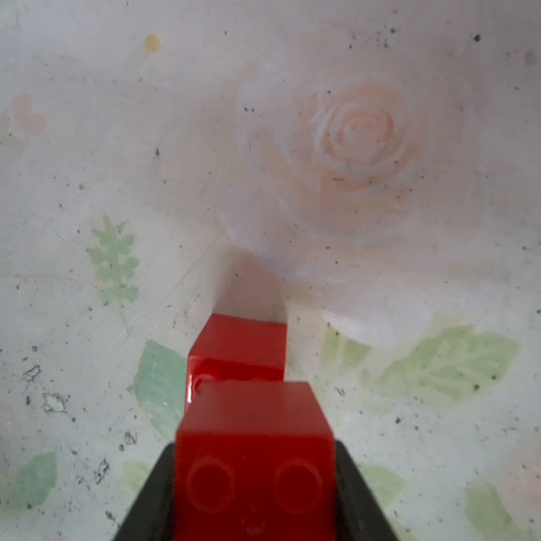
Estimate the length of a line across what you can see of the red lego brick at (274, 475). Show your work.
True span ≈ 3.1 cm
Edge pixels: (174, 475), (334, 475)
Apparent span = 334 − 174 = 160 px
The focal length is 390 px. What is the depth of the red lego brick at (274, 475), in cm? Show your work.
Depth = focal length × true span ÷ apparent span = 390 × 3.1 ÷ 160 = 7.6 cm
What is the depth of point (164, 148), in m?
0.159
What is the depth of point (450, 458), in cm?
16.3
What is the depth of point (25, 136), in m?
0.165
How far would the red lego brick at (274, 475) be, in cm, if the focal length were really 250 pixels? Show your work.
Depth = focal length × true span ÷ apparent span = 250 × 3.1 ÷ 160 = 4.8 cm
